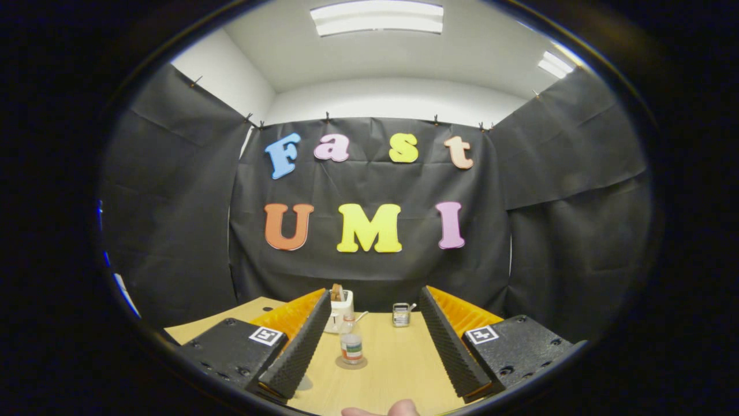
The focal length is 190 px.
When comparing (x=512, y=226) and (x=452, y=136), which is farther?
(x=452, y=136)

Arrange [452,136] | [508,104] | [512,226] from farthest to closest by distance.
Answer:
1. [508,104]
2. [452,136]
3. [512,226]

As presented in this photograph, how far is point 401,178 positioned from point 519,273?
3.269ft

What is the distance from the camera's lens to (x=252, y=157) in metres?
1.166

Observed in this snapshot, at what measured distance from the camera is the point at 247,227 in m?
1.022

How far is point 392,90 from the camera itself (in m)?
1.557

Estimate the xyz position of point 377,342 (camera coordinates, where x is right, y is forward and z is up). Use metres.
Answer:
(0.009, 0.538, -0.532)

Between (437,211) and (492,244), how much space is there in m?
0.420

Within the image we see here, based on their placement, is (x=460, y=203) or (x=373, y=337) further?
(x=460, y=203)

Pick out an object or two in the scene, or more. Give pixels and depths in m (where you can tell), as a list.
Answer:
- white cup (339,312)
- coaster (351,364)
- small metal holder (401,314): 0.694 m

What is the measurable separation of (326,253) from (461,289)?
78.8 cm

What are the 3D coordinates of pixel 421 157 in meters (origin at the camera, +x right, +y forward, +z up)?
(0.297, 1.124, 0.420)

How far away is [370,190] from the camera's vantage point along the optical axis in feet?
3.505

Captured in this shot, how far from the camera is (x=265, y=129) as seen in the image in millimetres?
1260

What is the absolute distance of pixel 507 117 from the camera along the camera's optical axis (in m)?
0.949

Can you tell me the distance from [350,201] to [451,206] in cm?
57.4

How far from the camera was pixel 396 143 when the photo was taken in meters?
1.150

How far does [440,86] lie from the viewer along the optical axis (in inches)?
59.88
